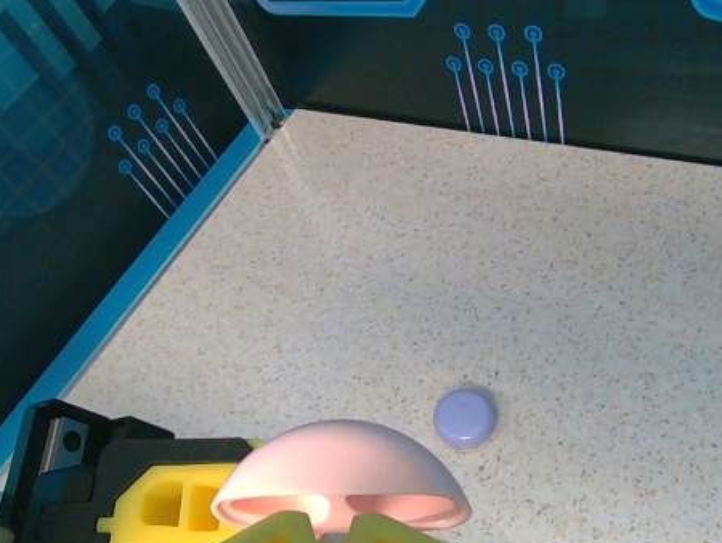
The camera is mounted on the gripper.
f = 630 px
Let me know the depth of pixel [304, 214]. Around 743 mm.
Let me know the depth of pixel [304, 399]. Around 585 mm.
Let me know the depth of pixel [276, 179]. Around 802 mm.
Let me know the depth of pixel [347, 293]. Around 648 mm.
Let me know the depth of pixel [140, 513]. Around 144 mm.
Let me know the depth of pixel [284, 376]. Around 609 mm.
